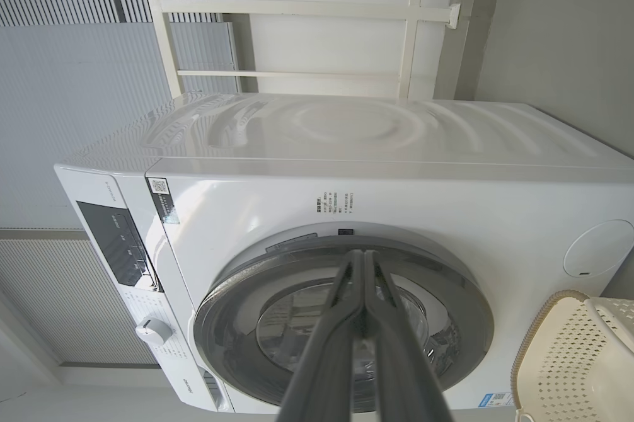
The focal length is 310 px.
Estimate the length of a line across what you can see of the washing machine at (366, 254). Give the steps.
Real span ≈ 74.7 cm
Edge pixels: (98, 252), (624, 257)
Span in the image = √((624 - 98)² + (257 - 252)²) = 526 px
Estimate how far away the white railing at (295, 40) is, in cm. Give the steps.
Real span ≈ 77.1 cm
Edge pixels: (157, 40), (415, 40)
Span in the image = 415 - 157 = 258 px
Depth = focal length × real span / span in the image = 310 × 77.1 / 258 = 92.6 cm
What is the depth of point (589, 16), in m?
0.522
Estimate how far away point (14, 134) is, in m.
1.087
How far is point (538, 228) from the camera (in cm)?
39.5
